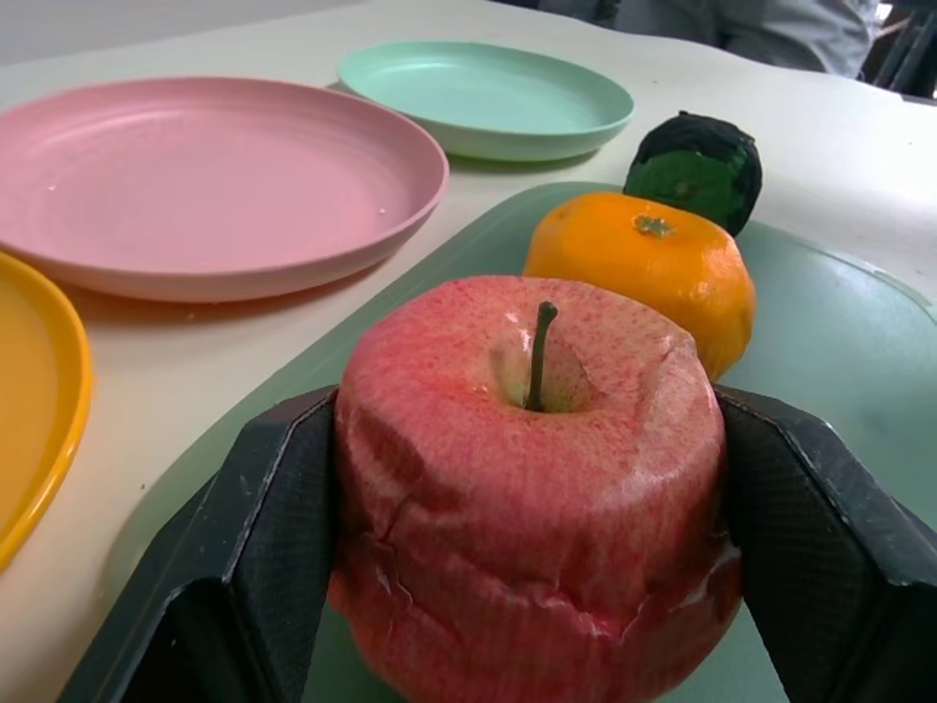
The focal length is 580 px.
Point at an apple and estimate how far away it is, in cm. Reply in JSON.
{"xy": [535, 549], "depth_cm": 6.8}
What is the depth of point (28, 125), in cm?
25.1
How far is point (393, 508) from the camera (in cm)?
7.6
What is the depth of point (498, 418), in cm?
7.8
